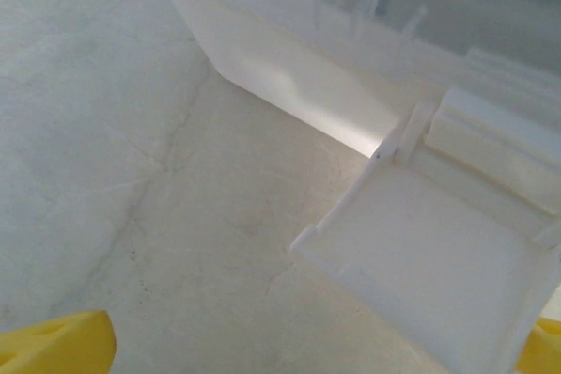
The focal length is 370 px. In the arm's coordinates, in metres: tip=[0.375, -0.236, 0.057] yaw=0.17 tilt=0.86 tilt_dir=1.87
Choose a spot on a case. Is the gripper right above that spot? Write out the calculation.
Case: pixel (311, 98)
Where the gripper would land: (313, 335)
Error right in the image: about 0.004 m
Error up in the image: about 0.072 m
Image right, in the arm's axes = (cos(yaw), sin(yaw)) = (cos(0.17), sin(0.17)) = (0.986, 0.169)
Image up, in the arm's axes = (-sin(yaw), cos(yaw)) = (-0.169, 0.986)
Move = error right * image right + error up * image up = 0.004 * (0.986, 0.169) + 0.072 * (-0.169, 0.986) = (-0.008, 0.072) m
Goal = tip + move = (0.375, -0.236) + (-0.008, 0.072) = (0.367, -0.164) m
Length of the move = sqrt((-0.008)^2 + 0.072^2) = 0.072 m
Lined up (within 0.02 m)? 0.072 >= 0.02, so no
